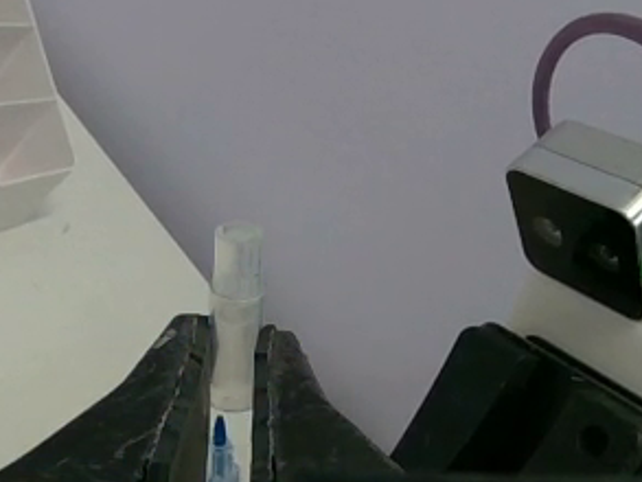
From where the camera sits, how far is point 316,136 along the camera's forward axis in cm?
77.0

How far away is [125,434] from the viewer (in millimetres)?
93

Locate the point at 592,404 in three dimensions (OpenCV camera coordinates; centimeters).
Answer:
(6.5, 3.9, 21.0)

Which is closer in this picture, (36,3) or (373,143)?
(373,143)

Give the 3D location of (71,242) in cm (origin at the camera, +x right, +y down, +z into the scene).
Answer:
(-19.9, 0.1, 67.5)

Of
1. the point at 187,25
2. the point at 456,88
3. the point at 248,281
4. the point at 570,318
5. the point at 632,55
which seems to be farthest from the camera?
the point at 187,25

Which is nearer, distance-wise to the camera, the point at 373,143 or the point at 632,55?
the point at 632,55

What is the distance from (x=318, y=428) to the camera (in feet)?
0.32

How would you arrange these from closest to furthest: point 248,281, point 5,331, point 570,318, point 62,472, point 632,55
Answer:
point 62,472 < point 248,281 < point 570,318 < point 5,331 < point 632,55

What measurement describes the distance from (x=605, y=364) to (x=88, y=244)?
0.53m

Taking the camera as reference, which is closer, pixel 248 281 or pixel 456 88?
pixel 248 281

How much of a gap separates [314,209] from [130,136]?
7.81 inches

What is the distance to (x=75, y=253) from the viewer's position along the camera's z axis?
67.2 cm

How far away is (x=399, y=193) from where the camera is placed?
2.487 feet

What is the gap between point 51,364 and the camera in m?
0.57

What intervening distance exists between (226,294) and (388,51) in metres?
0.64

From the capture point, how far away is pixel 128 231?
746mm

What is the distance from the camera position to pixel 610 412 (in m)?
0.21

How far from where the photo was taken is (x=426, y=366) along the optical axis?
785 millimetres

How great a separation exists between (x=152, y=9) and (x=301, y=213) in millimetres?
235

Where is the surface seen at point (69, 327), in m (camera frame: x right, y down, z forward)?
(-0.182, 0.062, 0.611)

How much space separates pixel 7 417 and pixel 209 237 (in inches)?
13.29

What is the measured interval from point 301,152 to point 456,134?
0.459 feet
